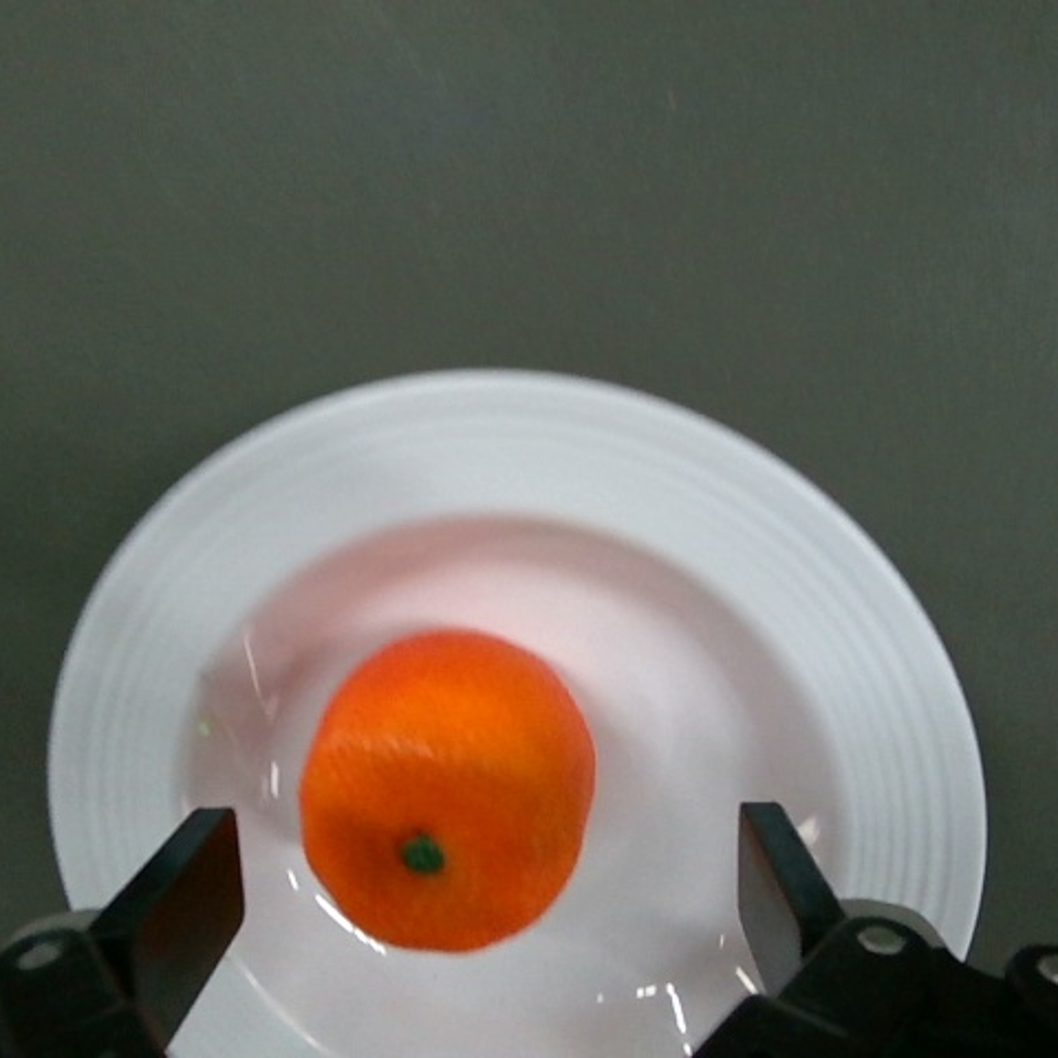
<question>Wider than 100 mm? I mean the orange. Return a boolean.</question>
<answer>False</answer>
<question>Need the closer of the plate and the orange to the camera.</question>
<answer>The orange.</answer>
